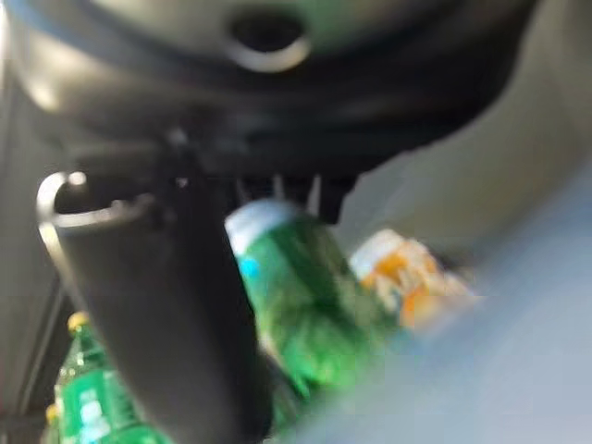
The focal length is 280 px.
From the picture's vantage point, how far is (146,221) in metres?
0.044

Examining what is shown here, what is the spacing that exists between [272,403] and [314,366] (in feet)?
0.052

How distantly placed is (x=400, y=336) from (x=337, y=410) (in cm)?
3.1

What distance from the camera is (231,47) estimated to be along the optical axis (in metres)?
0.042

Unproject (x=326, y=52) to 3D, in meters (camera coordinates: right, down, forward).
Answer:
(0.005, -0.028, 0.043)

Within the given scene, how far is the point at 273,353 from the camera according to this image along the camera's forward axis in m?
0.086

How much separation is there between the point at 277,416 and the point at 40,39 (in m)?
0.100

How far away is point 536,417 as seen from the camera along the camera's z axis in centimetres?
4.8

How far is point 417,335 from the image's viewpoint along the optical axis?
0.094 m

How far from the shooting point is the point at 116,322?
0.051m

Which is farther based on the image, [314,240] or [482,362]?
[314,240]

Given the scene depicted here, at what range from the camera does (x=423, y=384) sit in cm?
7.1

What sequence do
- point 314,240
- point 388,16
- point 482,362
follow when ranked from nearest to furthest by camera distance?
1. point 388,16
2. point 482,362
3. point 314,240

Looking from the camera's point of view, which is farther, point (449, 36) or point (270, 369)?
point (270, 369)

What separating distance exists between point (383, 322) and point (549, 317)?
0.144 ft

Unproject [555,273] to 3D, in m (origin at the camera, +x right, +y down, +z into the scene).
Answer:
(0.090, 0.014, 0.096)

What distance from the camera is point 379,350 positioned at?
86 mm

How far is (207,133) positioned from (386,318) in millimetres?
82

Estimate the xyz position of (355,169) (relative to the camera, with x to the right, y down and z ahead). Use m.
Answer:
(0.014, -0.014, 0.065)

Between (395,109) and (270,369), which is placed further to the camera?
(270,369)

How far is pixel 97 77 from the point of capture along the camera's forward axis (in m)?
0.043

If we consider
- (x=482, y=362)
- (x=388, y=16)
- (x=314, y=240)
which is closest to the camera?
(x=388, y=16)

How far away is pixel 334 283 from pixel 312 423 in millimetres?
42
